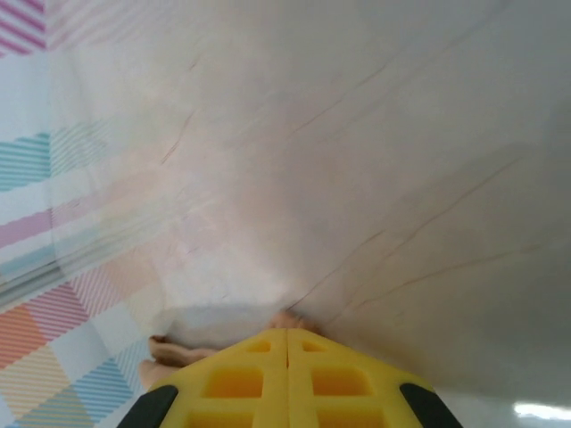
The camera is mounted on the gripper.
What distance separates pixel (186,184) from pixel (321,390) (centimeters)? Reply in plain English. Answer: Somewhere around 8.4cm.
Is it more than 26cm from the camera to pixel (186,184)? Write 1 for yes and 0 for no. Answer: 0
Which is the closer of the two, pixel (324,225) or pixel (169,329)? Reply in plain English. Answer: pixel (324,225)
Estimate the camera's range to pixel (28,175). Report lengths in centimeters. Reply in plain English. Answer: 30.1cm.
